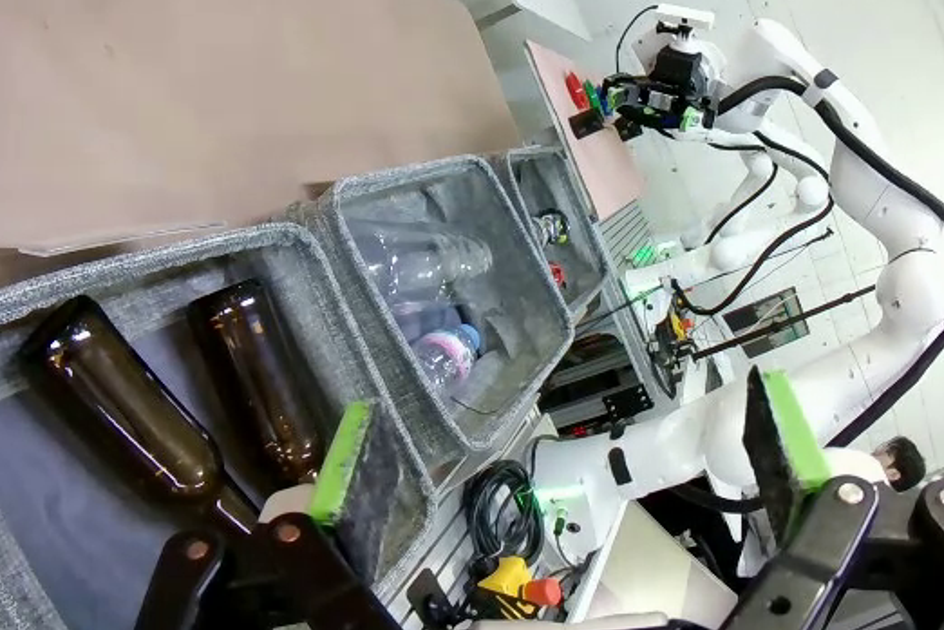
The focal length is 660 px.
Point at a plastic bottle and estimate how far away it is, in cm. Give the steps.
Pixel: (443, 352)
Opposite edges: (438, 329), (465, 376)
Size in the image = √((465 − 438)² + (376 − 329)²) = 54 px
Real size ≈ 4.8 cm
Distance = focal length × real size / size in the image = 660 × 4.8 / 54 = 58.7 cm
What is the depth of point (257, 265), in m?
0.40
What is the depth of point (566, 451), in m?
0.98
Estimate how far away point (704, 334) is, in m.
3.19
